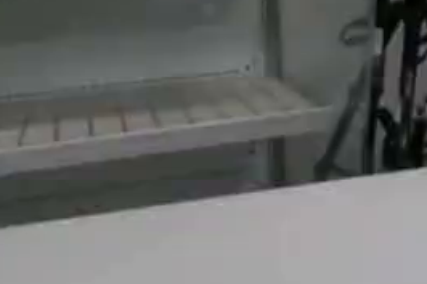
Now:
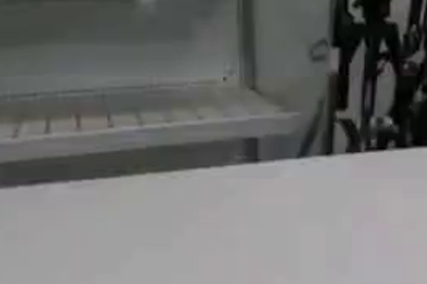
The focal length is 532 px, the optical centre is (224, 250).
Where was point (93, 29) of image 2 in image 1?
[103, 19]
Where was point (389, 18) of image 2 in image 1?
out of view
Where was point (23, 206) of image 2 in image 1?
[17, 255]
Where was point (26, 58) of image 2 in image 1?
[32, 54]
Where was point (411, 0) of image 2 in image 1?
out of view
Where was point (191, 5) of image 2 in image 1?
out of view
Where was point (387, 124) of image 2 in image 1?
out of view
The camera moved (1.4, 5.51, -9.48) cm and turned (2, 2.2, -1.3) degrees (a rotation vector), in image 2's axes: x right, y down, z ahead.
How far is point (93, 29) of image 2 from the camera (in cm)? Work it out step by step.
In image 1: (103, 19)
Lens distortion: small
Corrected for the turn = (103, 19) rotated by (-2, -2.2, 1.3) degrees = (88, 36)
Disparity in y = 36 − 29 = 7 px, too small to triangulate
Estimated depth ≈ 120.0 cm
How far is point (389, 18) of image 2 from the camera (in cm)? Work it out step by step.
In image 1: out of view, so can't triangulate
Estimated depth ≈ 109.6 cm
